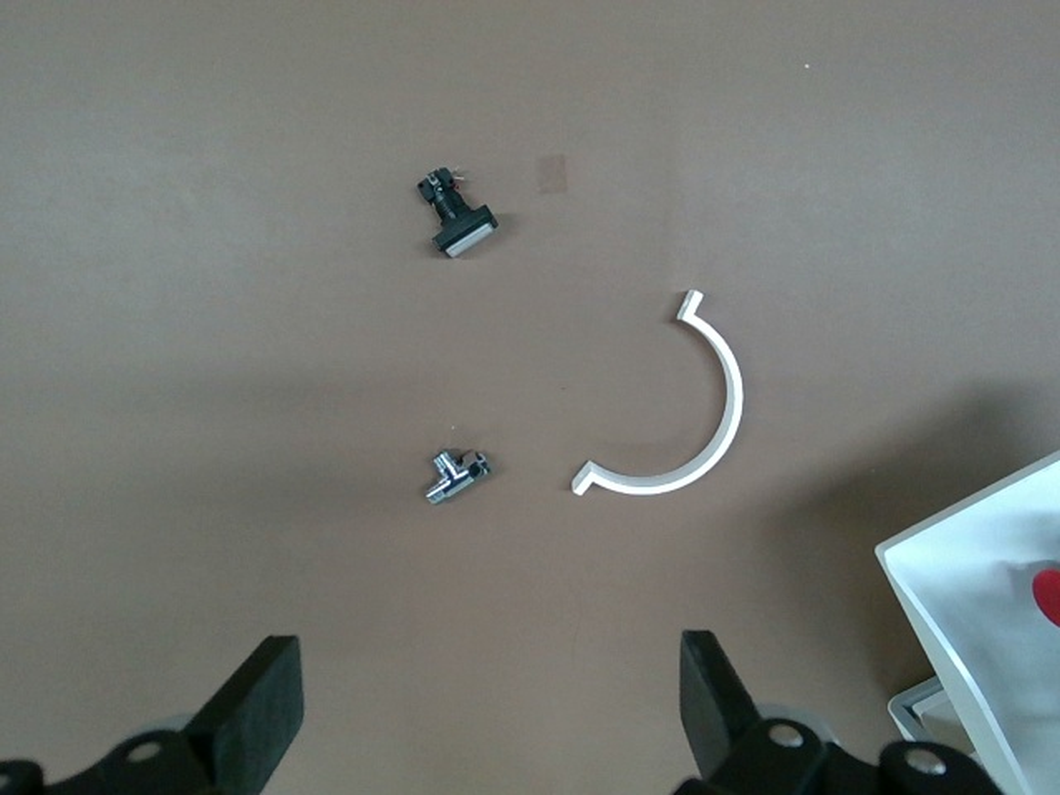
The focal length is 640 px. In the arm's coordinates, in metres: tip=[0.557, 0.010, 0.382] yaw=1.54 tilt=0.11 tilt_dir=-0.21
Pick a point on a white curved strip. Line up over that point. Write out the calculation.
White curved strip: pixel (656, 484)
Going straight down, the gripper lands at: (531, 388)
Gap right in the picture ≈ 0.106 m
Gap up in the picture ≈ -0.083 m
Picture right, in the arm's axes = (cos(yaw), sin(yaw)) = (cos(1.54), sin(1.54)) = (0.031, 1.000)
Picture up, in the arm's axes = (-sin(yaw), cos(yaw)) = (-1.000, 0.031)
Move = gap right × picture right + gap up × picture up = 0.106 × (0.031, 1.000) + (-0.083) × (-1.000, 0.031) = (0.086, 0.103) m
Target = tip + move = (0.557, 0.010) + (0.086, 0.103) = (0.643, 0.113) m
Distance to move = √(0.086² + 0.103²) = 0.134 m
Lined up to begin with (within 0.02 m)? 0.134 ≥ 0.02, so no
